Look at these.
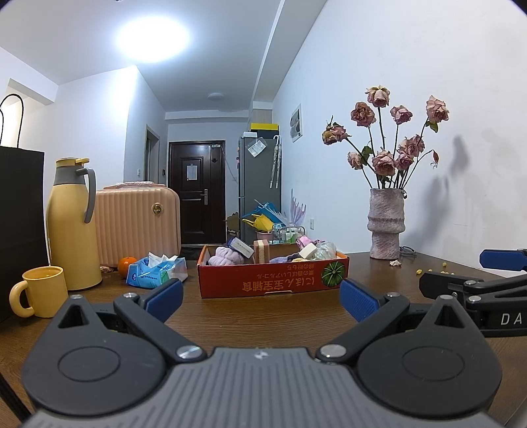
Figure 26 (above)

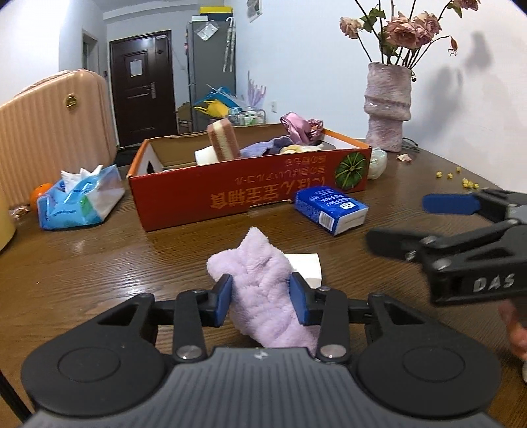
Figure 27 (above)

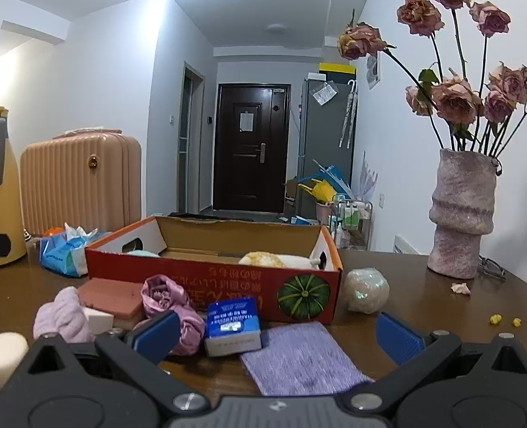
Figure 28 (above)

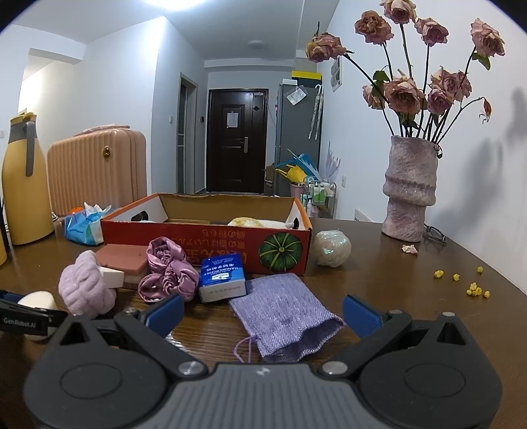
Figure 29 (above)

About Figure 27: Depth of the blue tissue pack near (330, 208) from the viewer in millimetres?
~258mm

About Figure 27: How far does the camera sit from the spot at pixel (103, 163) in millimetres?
~391mm

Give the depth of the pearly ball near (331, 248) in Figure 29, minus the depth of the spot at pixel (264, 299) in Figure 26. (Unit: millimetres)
-128mm

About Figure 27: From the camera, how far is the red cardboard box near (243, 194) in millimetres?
~292mm

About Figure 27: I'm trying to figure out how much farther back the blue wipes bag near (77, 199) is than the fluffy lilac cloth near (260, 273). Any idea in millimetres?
~114mm

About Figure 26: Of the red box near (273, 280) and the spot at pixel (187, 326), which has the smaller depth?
the spot at pixel (187, 326)

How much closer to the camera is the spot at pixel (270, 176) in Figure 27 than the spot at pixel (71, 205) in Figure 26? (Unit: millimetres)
141mm

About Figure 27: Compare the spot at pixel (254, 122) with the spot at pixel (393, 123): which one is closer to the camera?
the spot at pixel (393, 123)

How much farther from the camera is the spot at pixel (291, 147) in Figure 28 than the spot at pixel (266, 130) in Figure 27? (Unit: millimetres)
4228mm

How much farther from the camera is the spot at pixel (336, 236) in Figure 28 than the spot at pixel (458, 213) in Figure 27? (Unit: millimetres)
1898mm

